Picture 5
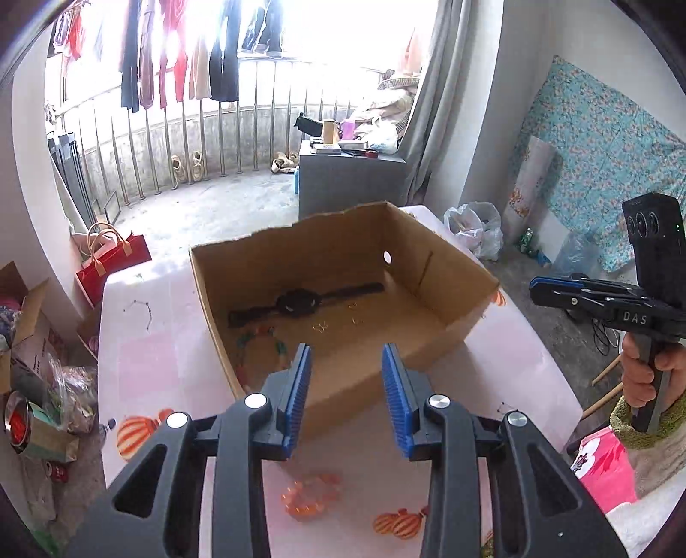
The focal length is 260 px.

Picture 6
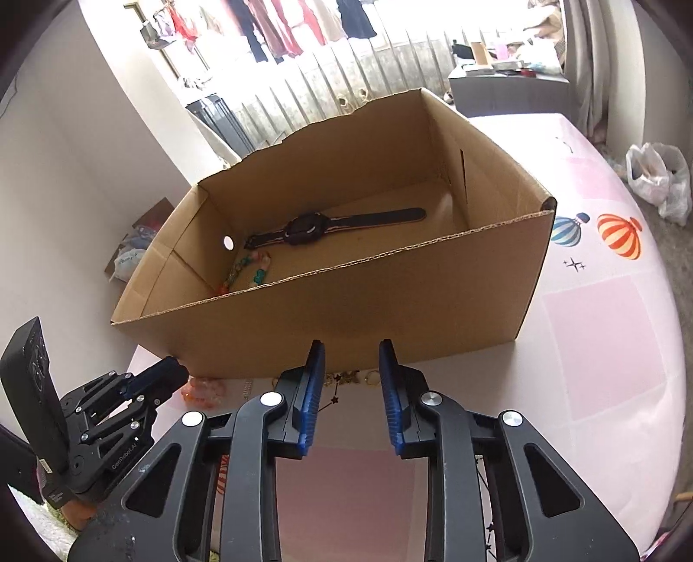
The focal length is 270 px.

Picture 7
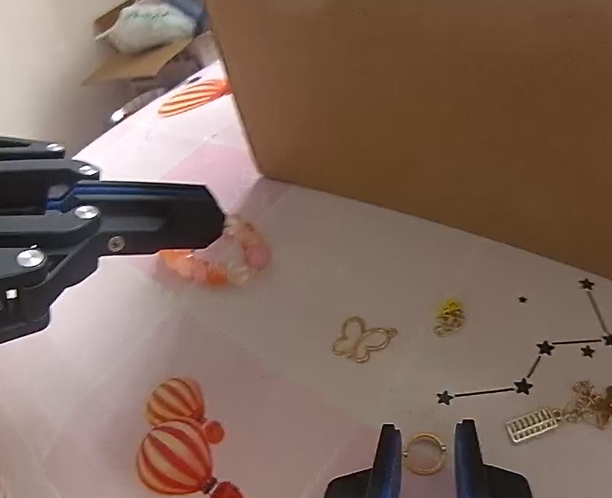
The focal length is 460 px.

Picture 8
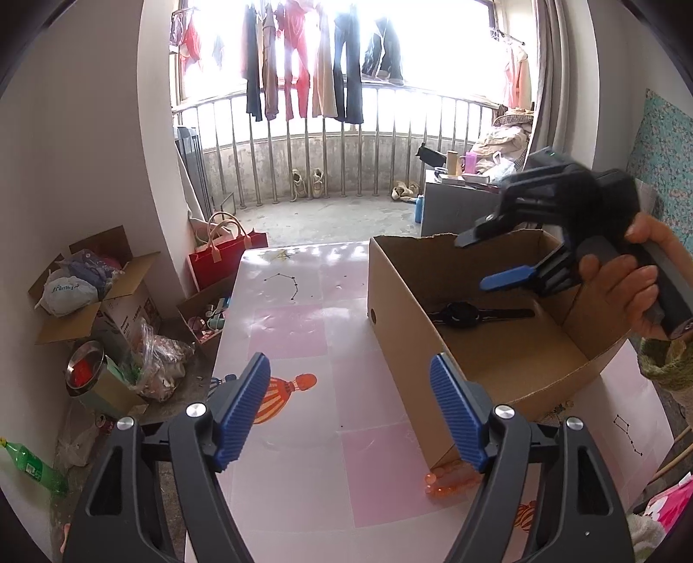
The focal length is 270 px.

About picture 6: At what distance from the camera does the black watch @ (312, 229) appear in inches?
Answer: 12.3 inches
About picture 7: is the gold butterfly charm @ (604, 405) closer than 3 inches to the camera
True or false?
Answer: false
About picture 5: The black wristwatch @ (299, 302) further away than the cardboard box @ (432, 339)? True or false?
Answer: true
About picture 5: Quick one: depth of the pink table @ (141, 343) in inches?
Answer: 11.2 inches
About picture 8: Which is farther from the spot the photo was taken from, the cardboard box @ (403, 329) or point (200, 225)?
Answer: point (200, 225)
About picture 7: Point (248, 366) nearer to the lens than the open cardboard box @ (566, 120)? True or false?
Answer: false
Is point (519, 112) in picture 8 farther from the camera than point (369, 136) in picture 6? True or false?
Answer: true
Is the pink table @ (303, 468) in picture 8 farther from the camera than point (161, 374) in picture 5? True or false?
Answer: false
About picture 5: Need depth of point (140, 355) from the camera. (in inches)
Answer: 10.7 inches
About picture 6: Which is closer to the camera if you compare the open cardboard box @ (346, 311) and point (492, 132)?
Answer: the open cardboard box @ (346, 311)
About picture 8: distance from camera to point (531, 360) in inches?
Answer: 10.9 inches
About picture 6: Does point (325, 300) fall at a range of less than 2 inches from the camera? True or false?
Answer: false
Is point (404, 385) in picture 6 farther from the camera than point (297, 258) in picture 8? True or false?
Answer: false
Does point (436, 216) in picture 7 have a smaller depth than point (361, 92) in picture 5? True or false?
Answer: true
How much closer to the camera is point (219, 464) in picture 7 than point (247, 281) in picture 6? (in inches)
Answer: 7.2 inches
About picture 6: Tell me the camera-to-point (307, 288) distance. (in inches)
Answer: 4.5 inches
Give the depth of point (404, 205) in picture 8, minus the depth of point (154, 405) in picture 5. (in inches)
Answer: 72.5 inches
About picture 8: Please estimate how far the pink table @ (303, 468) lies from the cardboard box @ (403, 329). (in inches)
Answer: 6.0 inches
